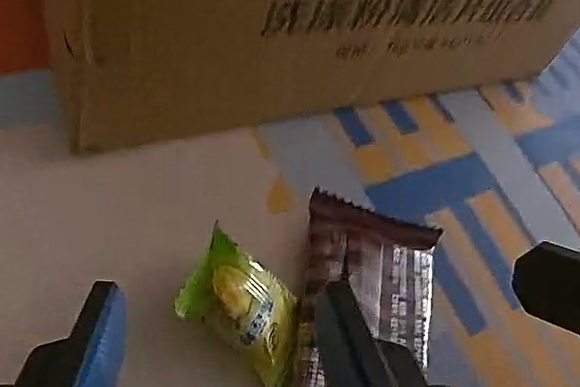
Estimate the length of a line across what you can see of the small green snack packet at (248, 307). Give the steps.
Real size ≈ 2.2 cm
Endpoints: (223, 338), (275, 276)
Size in pixels = √((275 − 223)² + (338 − 276)²) = 81 px
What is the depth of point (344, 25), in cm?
16.3
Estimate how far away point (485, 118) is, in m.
0.227
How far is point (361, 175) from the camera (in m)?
0.194
